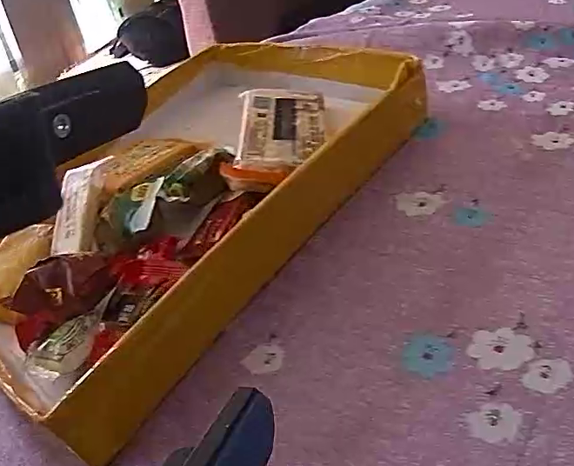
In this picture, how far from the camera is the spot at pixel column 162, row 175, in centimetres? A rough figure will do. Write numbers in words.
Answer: thirty-seven centimetres
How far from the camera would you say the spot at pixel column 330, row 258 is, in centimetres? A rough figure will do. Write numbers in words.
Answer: twenty-seven centimetres
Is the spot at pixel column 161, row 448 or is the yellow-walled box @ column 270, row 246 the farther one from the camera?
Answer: the yellow-walled box @ column 270, row 246
